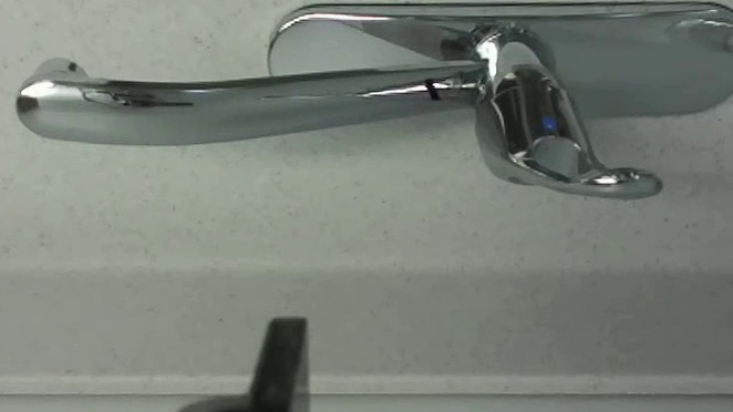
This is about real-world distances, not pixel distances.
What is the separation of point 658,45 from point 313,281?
239 millimetres

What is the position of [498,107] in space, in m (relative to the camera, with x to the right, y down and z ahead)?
(0.060, -0.044, 0.372)

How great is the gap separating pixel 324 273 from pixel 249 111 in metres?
0.197

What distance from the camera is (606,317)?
47.2 cm

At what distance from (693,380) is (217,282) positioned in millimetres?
281

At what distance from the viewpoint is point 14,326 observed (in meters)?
0.470

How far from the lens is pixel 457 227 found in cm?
49.9

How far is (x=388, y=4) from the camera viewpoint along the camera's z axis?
424 millimetres

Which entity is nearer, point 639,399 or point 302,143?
point 639,399

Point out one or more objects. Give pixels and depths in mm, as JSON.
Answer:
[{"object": "oval base plate", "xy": [661, 62], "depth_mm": 430}, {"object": "short chrome lever handle", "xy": [538, 100], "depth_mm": 362}]

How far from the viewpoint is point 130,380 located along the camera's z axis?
43.4 centimetres

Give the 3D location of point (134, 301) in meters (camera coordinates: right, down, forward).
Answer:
(-0.141, 0.058, 0.490)

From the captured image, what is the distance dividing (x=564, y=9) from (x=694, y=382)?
0.208 m

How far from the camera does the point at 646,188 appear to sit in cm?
27.7

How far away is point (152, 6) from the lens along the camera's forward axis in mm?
429

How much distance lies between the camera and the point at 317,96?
351mm

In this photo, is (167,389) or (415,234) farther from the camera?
(415,234)

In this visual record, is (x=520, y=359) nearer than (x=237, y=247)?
Yes
